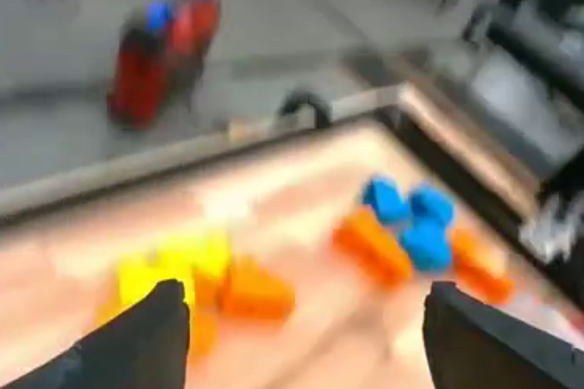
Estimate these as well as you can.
On which side should I place a label so it sits over the blue block at <380, 195>, right or left?
(A) left
(B) right
B
Which vertical edge of the frame is not the closest one to the blue block at <380, 195>, right or left?
(A) left
(B) right
A
